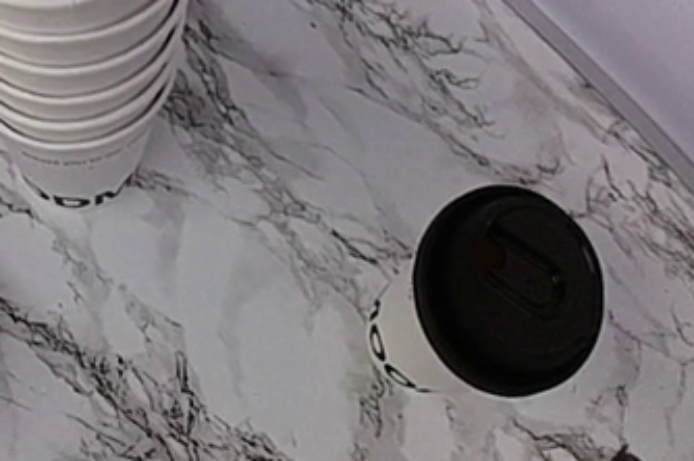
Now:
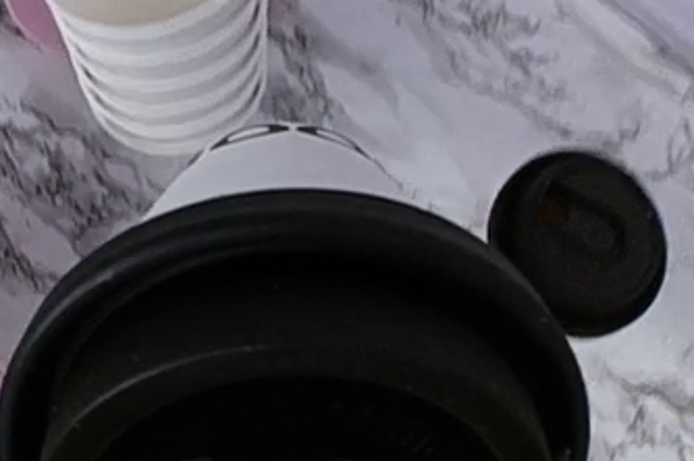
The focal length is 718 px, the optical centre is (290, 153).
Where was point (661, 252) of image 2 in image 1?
[600, 308]
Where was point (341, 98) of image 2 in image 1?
[245, 104]
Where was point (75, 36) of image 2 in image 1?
out of view
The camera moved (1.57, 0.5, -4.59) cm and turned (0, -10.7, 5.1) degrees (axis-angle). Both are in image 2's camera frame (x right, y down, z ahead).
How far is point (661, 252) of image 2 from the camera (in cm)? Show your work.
Match in image 1: (600, 308)
Lens distortion: too large to triangulate
Depth ~ 29.1 cm
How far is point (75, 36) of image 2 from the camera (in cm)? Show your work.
Match in image 1: out of view, so can't triangulate
Depth ~ 25.8 cm
